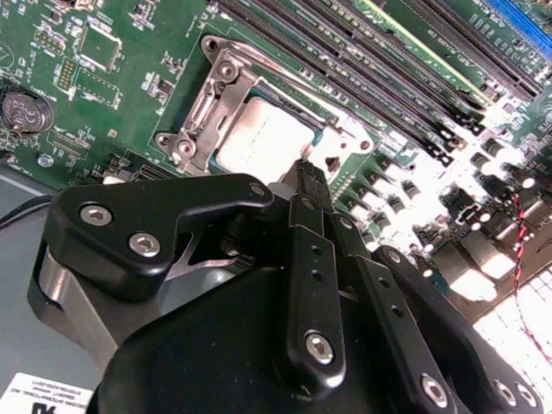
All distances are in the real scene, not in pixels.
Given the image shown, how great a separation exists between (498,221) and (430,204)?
0.04 meters

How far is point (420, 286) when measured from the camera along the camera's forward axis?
10.9 centimetres

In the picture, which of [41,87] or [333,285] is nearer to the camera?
[333,285]

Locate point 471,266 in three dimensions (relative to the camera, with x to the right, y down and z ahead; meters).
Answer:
(0.116, 0.037, 0.200)

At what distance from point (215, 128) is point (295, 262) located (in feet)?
0.36

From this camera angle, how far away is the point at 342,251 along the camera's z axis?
110mm

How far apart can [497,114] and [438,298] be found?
0.10 meters

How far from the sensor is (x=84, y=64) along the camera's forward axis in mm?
165

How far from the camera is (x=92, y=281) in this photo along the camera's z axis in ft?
0.23

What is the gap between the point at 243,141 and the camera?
6.97 inches

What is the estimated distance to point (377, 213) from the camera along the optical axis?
21.0cm

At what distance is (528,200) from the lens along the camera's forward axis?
0.20 meters

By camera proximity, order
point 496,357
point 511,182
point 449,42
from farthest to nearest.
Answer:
1. point 511,182
2. point 449,42
3. point 496,357

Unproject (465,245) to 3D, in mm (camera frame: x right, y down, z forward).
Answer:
(122, 26, 217)

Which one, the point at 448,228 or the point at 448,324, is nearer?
the point at 448,324

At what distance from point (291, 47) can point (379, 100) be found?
0.173ft

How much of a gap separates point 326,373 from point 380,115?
0.15 meters

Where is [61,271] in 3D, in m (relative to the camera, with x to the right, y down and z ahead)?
(-0.045, 0.014, 0.072)

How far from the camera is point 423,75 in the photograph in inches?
6.57

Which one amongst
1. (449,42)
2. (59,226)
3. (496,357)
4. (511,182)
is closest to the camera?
(59,226)

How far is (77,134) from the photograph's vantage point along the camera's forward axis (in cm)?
18.3

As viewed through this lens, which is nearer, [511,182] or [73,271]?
[73,271]

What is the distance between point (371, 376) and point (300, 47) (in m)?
0.14
